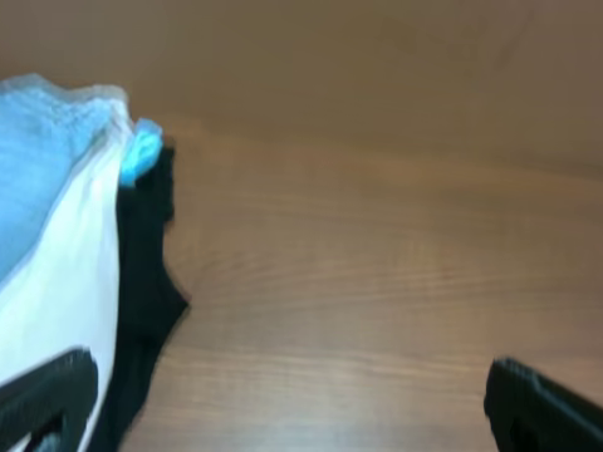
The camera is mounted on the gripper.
**Question:** Which of the two, the spot at x=328, y=422 or the spot at x=437, y=214, is further from the camera?
**Answer:** The spot at x=437, y=214.

**Question:** How far back is the spot at x=498, y=116 relative to the spot at x=147, y=145, as seen by the camera in mm?
**Answer:** 152 millimeters.

**Question:** Could you check if the spot at x=425, y=340 is closer to the camera than 210 millimeters? Return a boolean.
**Answer:** False

**Question:** Tell me if the spot at x=411, y=86 is beyond 900 millimeters from the camera. Return a boolean.
**Answer:** False

**Question:** Give an estimate of the distance between the spot at x=356, y=145 and the spot at x=498, y=116. In mm, please.
**Answer:** 230 millimeters.

**Question:** How far is the spot at x=356, y=145 from where the picture was taken in mm?
**Answer:** 671 millimeters.

